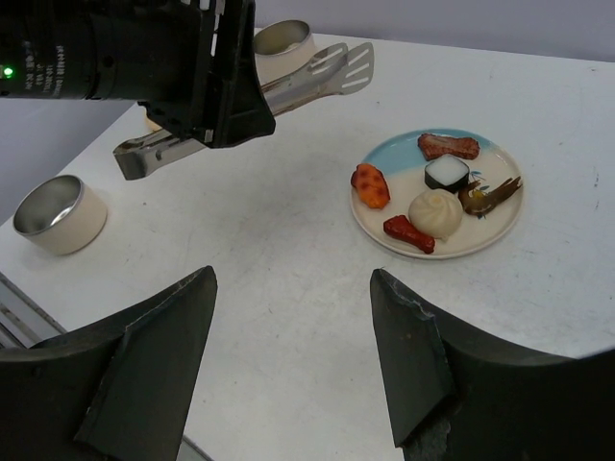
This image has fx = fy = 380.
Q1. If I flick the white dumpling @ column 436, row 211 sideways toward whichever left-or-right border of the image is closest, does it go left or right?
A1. Right.

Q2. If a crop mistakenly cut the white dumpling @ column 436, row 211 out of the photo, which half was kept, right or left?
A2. Left.

